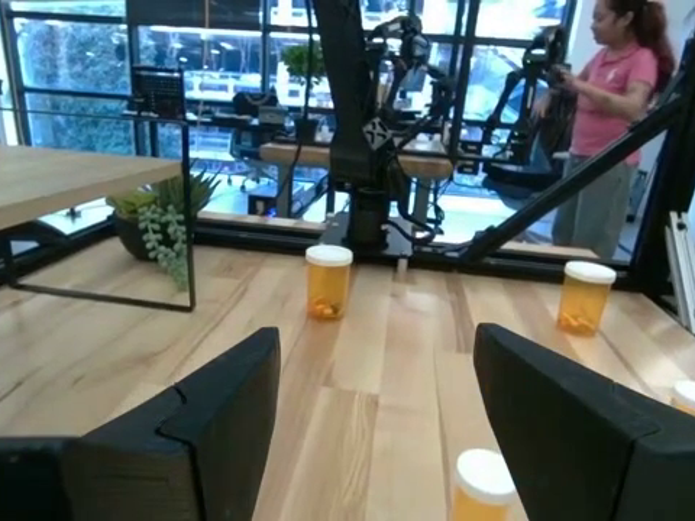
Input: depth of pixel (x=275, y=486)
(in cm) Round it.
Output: approximately 26 centimeters
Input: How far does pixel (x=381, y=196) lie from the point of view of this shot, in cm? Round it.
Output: approximately 62 centimeters
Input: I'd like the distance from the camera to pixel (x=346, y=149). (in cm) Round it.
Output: approximately 59 centimeters
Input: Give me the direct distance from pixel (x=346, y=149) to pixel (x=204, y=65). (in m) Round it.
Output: approximately 3.46 meters
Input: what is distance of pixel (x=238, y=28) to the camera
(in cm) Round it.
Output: approximately 356 centimeters
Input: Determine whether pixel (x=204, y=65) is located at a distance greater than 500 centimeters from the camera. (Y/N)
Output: N
